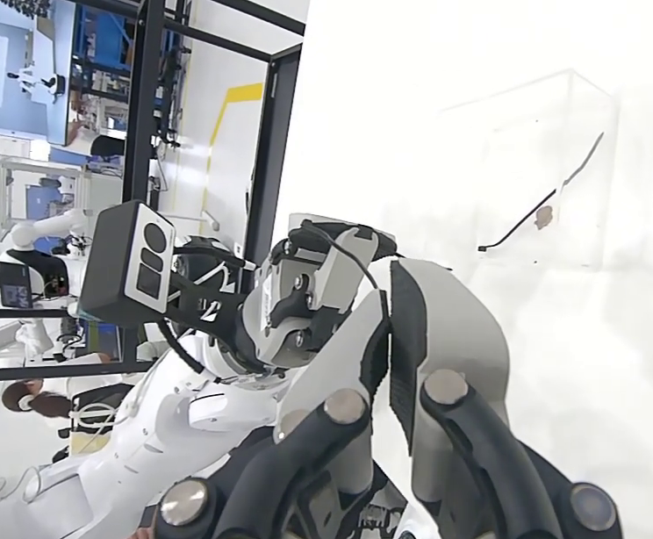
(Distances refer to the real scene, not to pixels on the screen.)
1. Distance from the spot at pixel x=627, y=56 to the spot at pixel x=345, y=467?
23.5 cm
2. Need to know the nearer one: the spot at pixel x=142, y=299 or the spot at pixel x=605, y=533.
the spot at pixel x=605, y=533
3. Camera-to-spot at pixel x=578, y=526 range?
6.0 cm
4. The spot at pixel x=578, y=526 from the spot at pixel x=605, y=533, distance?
0.4 cm
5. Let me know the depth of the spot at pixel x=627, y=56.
19.0 cm
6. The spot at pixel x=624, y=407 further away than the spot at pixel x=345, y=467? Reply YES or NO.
YES
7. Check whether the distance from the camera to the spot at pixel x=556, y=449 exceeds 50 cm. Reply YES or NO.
NO
